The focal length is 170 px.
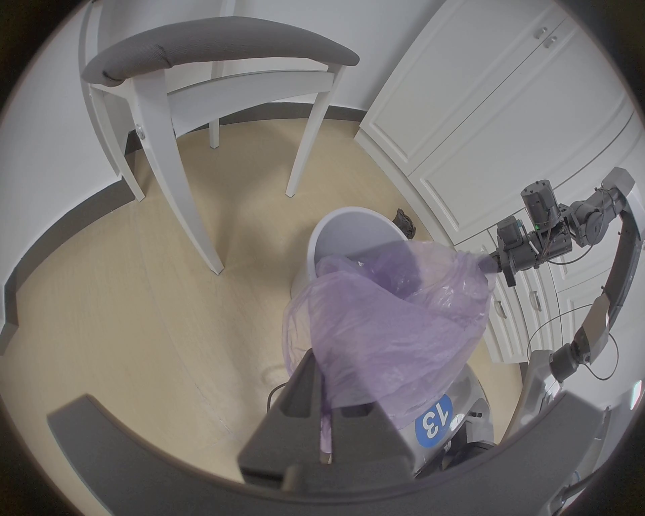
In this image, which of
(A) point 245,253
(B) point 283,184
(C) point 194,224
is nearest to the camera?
(C) point 194,224

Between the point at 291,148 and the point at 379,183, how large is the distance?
0.44 m

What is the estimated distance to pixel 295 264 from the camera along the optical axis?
0.49 m

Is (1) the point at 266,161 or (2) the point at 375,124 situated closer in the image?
(1) the point at 266,161

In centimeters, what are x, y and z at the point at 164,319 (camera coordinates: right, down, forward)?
(-37.1, 14.4, 31.3)

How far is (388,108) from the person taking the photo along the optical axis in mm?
634

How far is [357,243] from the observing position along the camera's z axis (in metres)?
0.39

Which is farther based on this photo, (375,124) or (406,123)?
(375,124)

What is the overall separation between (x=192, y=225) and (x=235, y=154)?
505mm

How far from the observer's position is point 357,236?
0.37 m

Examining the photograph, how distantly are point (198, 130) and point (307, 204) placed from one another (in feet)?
1.92

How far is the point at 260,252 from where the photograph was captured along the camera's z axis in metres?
0.46

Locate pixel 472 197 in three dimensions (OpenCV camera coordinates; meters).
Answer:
(0.619, -0.252, 0.555)

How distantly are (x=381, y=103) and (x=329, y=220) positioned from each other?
0.83 m

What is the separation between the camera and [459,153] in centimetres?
51.5

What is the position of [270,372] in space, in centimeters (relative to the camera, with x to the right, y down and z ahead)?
(-12.1, 27.0, 36.1)

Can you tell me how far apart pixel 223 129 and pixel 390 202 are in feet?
2.70

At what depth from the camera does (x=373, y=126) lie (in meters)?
0.74

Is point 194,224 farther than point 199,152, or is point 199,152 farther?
point 199,152

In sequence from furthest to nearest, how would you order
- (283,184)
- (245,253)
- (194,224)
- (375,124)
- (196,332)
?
(375,124), (283,184), (245,253), (196,332), (194,224)

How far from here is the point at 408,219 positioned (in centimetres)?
49.4

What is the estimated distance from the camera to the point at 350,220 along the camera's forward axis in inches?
12.92

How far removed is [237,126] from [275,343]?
34.10 inches
